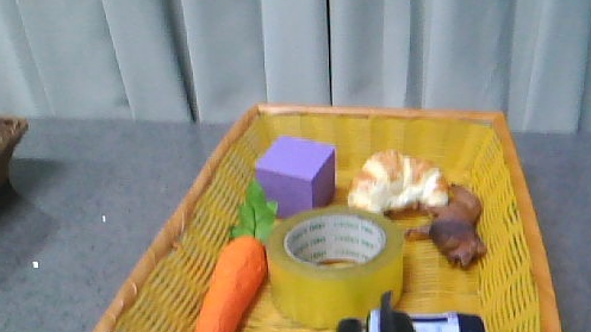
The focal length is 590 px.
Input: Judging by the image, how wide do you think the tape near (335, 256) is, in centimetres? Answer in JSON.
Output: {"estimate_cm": 10.2}
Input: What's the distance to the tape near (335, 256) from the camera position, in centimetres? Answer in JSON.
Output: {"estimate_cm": 52.0}
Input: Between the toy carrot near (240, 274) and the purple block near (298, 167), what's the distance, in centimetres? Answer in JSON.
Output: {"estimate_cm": 12.9}
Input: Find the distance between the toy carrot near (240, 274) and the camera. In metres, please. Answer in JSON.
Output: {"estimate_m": 0.461}
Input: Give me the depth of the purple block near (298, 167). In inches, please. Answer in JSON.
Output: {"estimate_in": 21.5}
